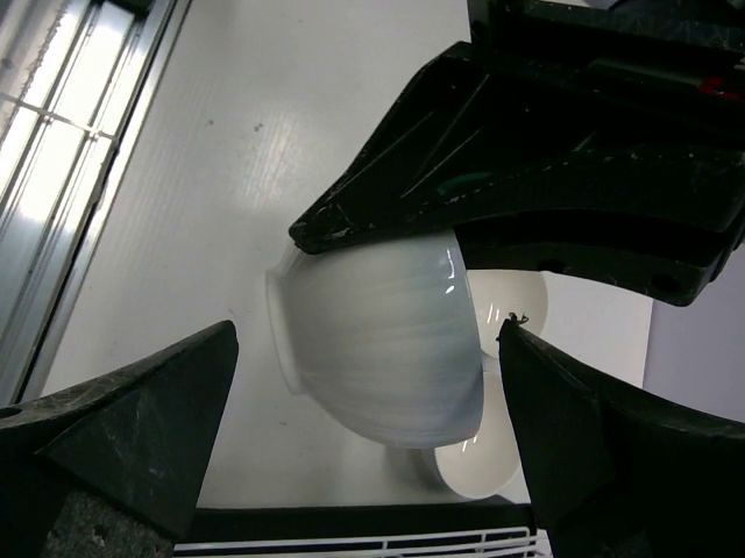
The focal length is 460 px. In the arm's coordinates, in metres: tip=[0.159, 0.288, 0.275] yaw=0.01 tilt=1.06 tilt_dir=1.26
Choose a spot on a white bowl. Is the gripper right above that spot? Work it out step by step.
White bowl: at (376, 331)
Where the gripper would land: (365, 332)
Offset right in the image ≈ 0.000 m
Offset up in the image ≈ 0.000 m
Image right, in the arm's axes = (cos(yaw), sin(yaw)) = (cos(0.01), sin(0.01)) = (1.000, 0.010)
Image up, in the arm's axes = (-sin(yaw), cos(yaw)) = (-0.010, 1.000)
Move = offset right · image right + offset up · image up = 0.000 · (1.000, 0.010) + 0.000 · (-0.010, 1.000) = (0.000, 0.000) m
Target = tip + move = (0.159, 0.288) + (0.000, 0.000) = (0.159, 0.288) m
Distance to move = √(0.000² + 0.000²) = 0.000 m
Lined up (within 0.02 m)? 0.000 < 0.02, so yes
